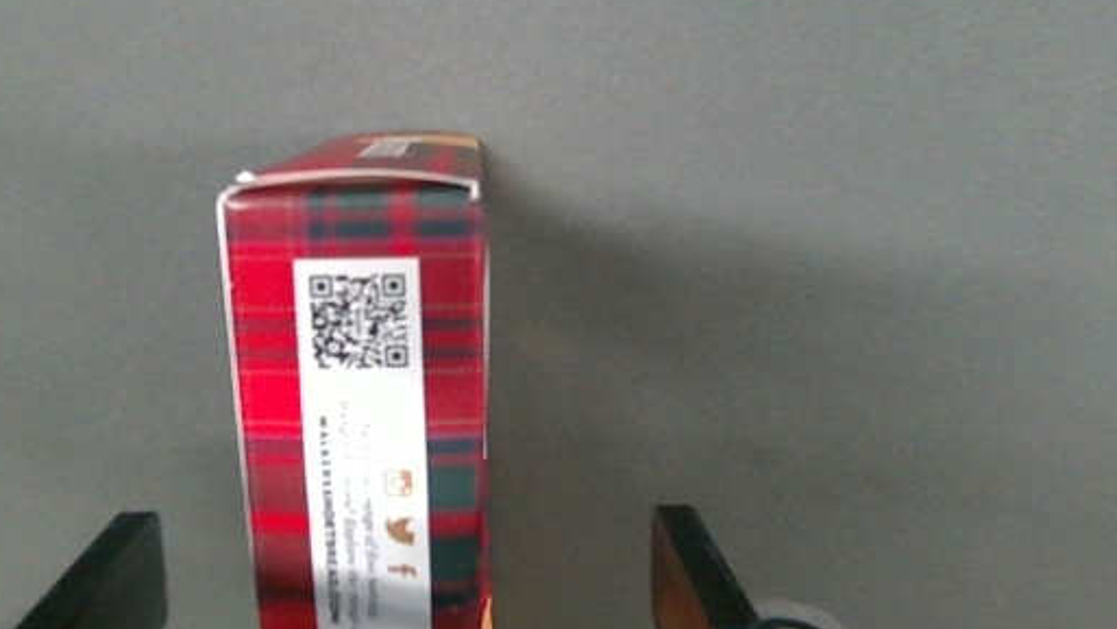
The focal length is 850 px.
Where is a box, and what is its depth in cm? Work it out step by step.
Position in the image: (353, 244)
Edges: (241, 447), (485, 444)
Apparent size = sqrt((485 - 241)**2 + (447 - 444)**2) = 244 px
Real size ~ 4.0 cm
Distance = focal length * real size / apparent size = 850 * 4.0 / 244 = 13.9 cm
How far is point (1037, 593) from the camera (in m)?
0.238
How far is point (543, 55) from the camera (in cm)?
21.8
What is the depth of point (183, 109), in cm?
22.5
